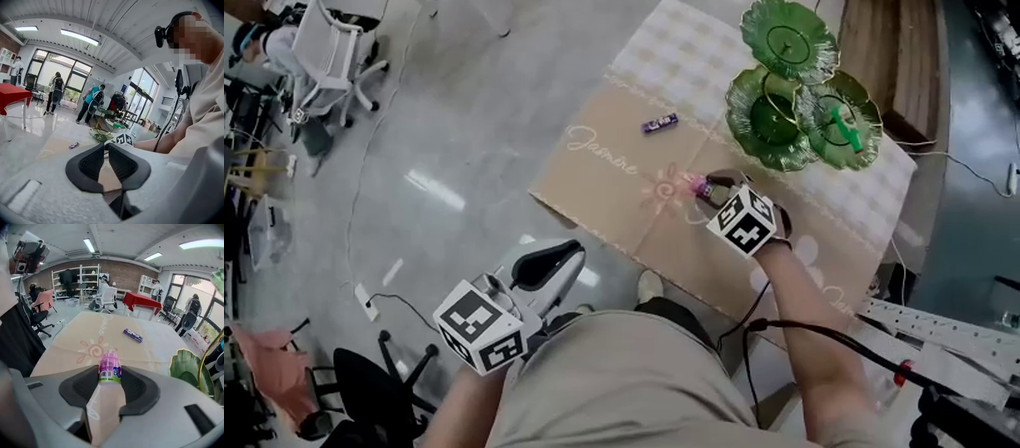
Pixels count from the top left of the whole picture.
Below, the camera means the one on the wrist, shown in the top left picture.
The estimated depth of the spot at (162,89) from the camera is 551.9cm.
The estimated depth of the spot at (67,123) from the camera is 58.2cm.
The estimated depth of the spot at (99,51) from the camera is 213.0cm.
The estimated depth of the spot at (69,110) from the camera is 287.8cm.
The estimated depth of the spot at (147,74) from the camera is 473.0cm.
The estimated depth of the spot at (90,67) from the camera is 310.0cm.
